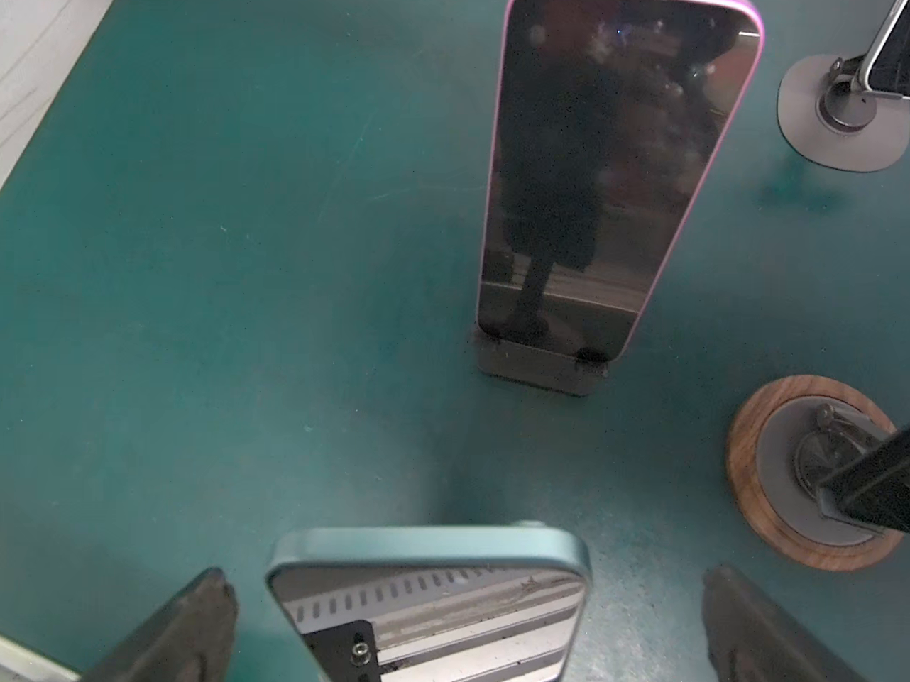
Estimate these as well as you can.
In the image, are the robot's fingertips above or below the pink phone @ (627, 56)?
below
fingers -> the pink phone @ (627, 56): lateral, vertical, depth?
right 4.8 cm, up 8.9 cm and forward 9.2 cm
